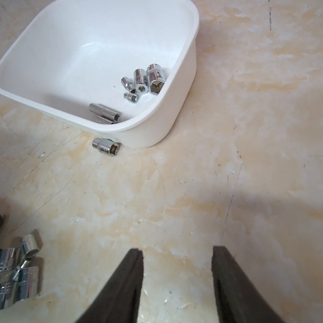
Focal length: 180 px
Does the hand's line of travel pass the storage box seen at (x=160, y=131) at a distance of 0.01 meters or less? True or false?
false
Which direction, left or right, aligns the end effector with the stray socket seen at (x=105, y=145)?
left
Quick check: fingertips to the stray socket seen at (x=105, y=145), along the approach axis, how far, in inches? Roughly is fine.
5 inches
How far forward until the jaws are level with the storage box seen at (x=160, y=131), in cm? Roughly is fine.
12 centimeters
